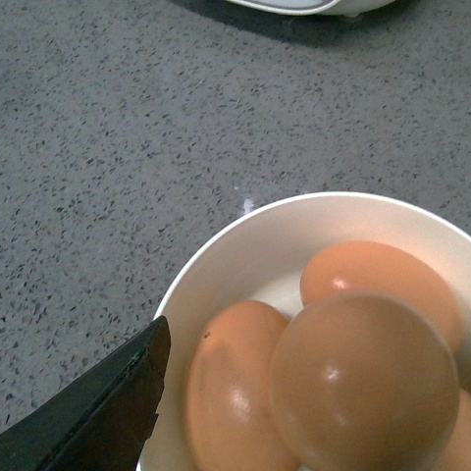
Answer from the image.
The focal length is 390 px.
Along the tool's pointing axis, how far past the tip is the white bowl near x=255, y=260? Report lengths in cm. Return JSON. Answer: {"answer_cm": 3.9}
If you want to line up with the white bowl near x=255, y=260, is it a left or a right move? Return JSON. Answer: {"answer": "left"}
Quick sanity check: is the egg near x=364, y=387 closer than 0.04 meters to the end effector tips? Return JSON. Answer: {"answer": true}
